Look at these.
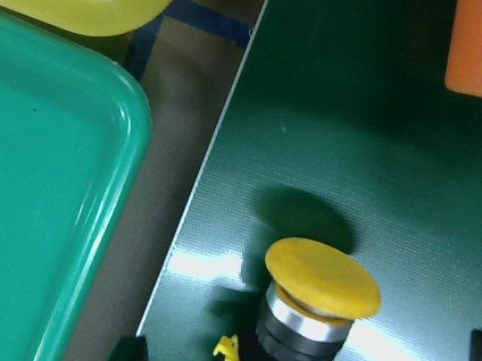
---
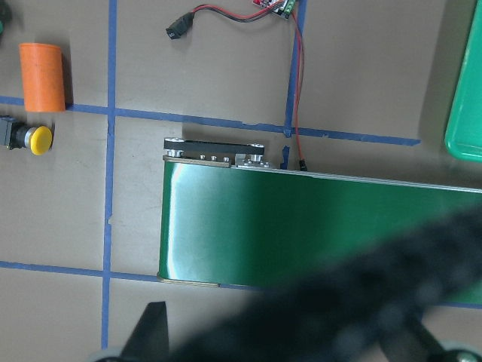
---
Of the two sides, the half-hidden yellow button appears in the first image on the right.
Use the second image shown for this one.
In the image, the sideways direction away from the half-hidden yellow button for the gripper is right.
